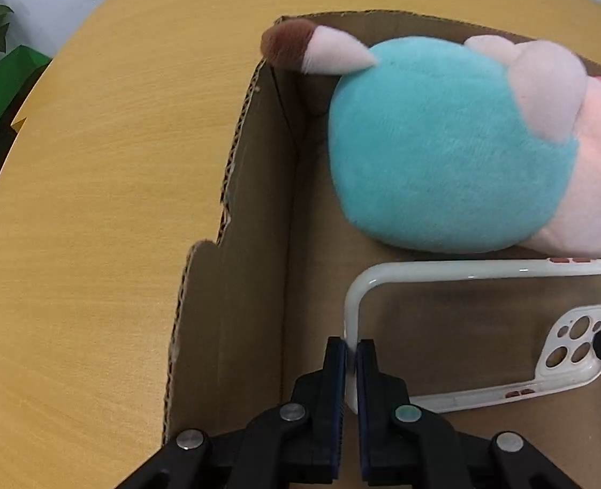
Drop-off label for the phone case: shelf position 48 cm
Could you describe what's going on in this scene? An open cardboard box sits on a yellowish wooden table, holding a blue and pink plush toy and a clear phone case with a white frame. A black two-fingered gripper reaches in from the bottom of the view, with its fingertips at the edge of the phone case.
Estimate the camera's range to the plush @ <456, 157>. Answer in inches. 3.7 in
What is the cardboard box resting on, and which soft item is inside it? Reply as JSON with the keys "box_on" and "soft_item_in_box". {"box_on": "wooden table", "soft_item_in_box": "plush toy"}
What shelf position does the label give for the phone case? The label gives a shelf position of 48 cm for the phone case.
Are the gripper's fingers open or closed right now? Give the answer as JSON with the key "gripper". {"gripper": "closed"}
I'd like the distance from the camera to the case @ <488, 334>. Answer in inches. 5.7 in
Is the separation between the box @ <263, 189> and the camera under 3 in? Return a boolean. False
